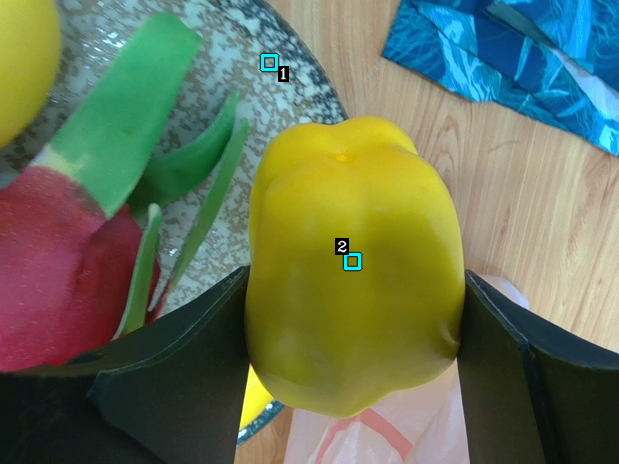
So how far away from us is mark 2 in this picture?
0.108 m
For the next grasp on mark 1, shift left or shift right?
left
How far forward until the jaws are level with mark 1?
0.087 m
